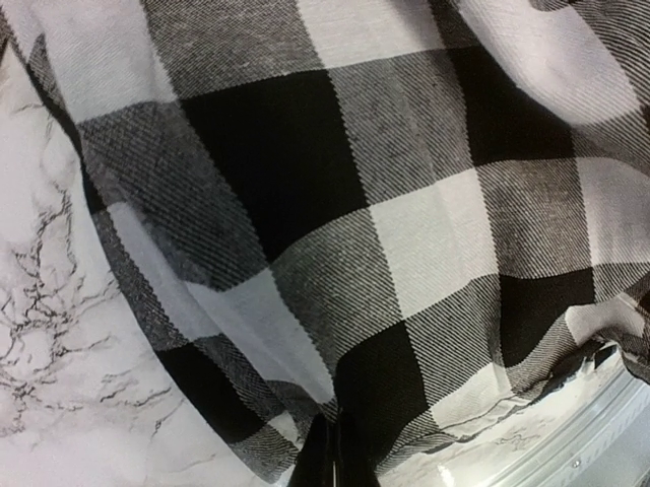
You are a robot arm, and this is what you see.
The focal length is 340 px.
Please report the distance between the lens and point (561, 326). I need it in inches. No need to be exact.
Point (561, 326) sits about 5 in away.
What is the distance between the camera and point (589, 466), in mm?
I'd say 207 mm.
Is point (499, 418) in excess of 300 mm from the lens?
no
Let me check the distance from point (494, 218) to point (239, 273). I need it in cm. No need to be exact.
It comes to 8 cm.
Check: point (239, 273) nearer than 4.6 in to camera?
yes
